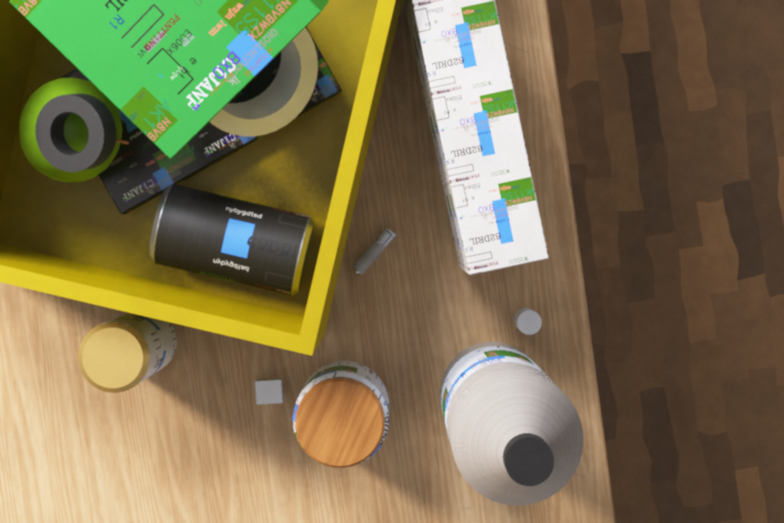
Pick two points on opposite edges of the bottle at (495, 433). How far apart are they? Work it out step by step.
Real span ≈ 8.4 cm
Endpoints: (459, 469), (551, 381)
Span in pixels = √((551 - 459)² + (469 - 381)²) = 127 px
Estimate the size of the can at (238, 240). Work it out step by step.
Real span ≈ 12.3 cm
Endpoints: (154, 221), (308, 257)
Span in pixels = √((308 - 154)² + (257 - 221)²) = 158 px
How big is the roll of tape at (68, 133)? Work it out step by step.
Real span ≈ 6.1 cm
Endpoints: (36, 138), (115, 126)
Span in pixels = √((115 - 36)² + (138 - 126)²) = 80 px
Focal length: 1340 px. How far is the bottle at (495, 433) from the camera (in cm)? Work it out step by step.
Depth = focal length · real span / span in pixels = 1340 · 8.4 / 127 = 88.6 cm
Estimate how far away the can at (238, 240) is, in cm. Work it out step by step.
Depth = focal length · real span / span in pixels = 1340 · 12.3 / 158 = 104.3 cm
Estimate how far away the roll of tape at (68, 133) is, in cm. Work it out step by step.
Depth = focal length · real span / span in pixels = 1340 · 6.1 / 80 = 102.2 cm
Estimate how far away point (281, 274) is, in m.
1.055
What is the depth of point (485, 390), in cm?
88.3
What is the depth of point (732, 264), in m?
1.904
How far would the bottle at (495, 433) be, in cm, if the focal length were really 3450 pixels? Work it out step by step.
Depth = focal length · real span / span in pixels = 3450 · 8.4 / 127 = 228.2 cm
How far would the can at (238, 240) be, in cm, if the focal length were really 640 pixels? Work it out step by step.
Depth = focal length · real span / span in pixels = 640 · 12.3 / 158 = 49.8 cm
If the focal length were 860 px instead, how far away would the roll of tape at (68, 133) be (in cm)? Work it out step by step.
Depth = focal length · real span / span in pixels = 860 · 6.1 / 80 = 65.6 cm
